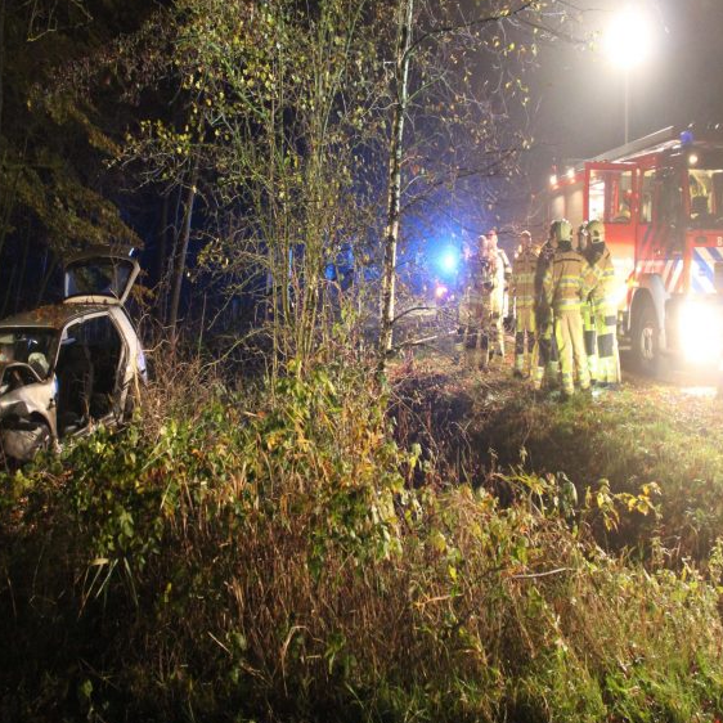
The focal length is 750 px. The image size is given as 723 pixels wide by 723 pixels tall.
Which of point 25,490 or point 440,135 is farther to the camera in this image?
point 440,135

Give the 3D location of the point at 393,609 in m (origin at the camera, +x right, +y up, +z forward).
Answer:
(0.14, -1.10, 3.38)

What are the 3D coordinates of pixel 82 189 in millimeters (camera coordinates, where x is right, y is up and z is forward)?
(-4595, 2835, 12153)

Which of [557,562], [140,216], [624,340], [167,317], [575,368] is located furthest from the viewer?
[140,216]

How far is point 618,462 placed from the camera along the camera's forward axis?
22.8ft

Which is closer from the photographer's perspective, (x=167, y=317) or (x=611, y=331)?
(x=611, y=331)

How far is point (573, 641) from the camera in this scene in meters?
3.43

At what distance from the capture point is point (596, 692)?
10.2ft

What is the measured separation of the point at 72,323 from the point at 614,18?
5.65 meters

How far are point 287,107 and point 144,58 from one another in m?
3.22

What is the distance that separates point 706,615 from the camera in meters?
3.72

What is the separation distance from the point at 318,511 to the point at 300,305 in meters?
3.44

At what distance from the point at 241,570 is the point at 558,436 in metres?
5.31

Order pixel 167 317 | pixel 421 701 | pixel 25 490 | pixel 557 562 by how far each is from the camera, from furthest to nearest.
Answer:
pixel 167 317 → pixel 25 490 → pixel 557 562 → pixel 421 701

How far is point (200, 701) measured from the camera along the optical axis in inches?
119

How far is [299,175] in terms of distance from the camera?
6709 millimetres

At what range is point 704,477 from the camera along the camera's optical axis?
627 cm

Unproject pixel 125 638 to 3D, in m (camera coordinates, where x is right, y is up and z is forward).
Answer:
(-1.04, -1.22, 3.32)

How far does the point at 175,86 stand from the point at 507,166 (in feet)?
40.4

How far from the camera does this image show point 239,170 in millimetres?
7287

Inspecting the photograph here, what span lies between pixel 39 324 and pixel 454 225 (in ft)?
14.5

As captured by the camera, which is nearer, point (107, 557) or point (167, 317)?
point (107, 557)

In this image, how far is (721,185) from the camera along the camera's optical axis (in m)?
11.2
